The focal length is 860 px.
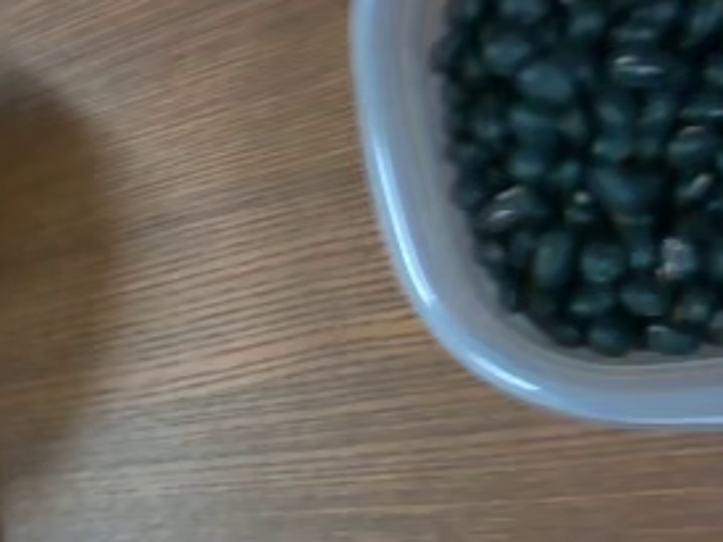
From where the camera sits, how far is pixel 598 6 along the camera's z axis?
18.4 cm

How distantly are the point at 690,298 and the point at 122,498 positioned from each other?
169 millimetres

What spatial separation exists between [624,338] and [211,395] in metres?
0.122

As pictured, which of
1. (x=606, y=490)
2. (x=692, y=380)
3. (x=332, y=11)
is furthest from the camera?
(x=332, y=11)

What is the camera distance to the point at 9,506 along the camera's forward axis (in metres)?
0.264

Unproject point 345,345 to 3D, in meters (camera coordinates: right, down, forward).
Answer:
(-0.005, 0.021, 0.243)

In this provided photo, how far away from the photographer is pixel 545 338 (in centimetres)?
18.0

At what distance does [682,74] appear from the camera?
0.184m

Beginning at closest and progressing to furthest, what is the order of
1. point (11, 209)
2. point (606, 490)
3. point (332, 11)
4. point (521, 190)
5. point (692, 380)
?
point (692, 380), point (521, 190), point (606, 490), point (332, 11), point (11, 209)

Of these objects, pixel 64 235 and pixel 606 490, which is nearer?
pixel 606 490

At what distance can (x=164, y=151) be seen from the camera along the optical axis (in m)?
0.260

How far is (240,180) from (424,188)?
95 mm

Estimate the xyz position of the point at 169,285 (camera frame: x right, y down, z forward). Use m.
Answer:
(-0.059, 0.004, 0.257)

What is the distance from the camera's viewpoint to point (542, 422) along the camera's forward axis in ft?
0.754

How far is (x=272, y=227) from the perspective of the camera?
25.0cm

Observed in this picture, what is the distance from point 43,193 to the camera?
26.9cm

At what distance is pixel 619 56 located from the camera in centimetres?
18.0

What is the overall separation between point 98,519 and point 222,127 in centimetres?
12.8

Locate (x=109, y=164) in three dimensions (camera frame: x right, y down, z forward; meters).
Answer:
(-0.080, -0.034, 0.264)

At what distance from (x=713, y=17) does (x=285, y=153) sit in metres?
0.112

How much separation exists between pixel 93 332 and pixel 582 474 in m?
0.147

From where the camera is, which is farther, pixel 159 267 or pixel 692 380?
pixel 159 267

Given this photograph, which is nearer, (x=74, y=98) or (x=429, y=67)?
(x=429, y=67)
